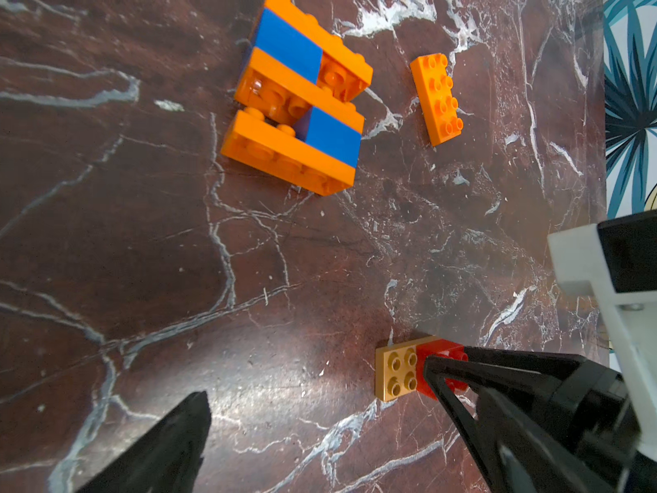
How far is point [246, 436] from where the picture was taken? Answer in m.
Roughly 0.149 meters from the viewpoint.

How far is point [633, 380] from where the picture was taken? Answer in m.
Roughly 0.106 meters from the viewpoint.

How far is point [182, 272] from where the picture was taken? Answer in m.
Roughly 0.135 meters from the viewpoint.

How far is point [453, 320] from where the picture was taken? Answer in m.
Roughly 0.243 meters from the viewpoint.

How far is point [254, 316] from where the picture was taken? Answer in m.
Roughly 0.153 meters from the viewpoint.

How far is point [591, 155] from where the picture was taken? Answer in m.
Roughly 0.446 meters from the viewpoint.

